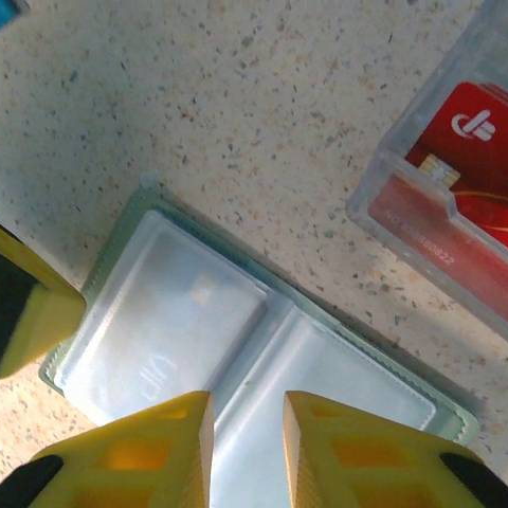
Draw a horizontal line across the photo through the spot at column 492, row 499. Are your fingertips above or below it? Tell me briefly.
The fingertips appear above the spot at column 492, row 499 in the photo.
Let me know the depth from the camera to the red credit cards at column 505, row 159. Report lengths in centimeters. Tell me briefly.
I'd estimate 10.8 centimeters.
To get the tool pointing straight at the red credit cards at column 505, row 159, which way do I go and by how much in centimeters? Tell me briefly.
Translate 6.8 centimeters to the right and 4.8 centimeters up.
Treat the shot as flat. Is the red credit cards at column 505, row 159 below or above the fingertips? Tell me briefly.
In the shot, the red credit cards at column 505, row 159 is above the fingertips.
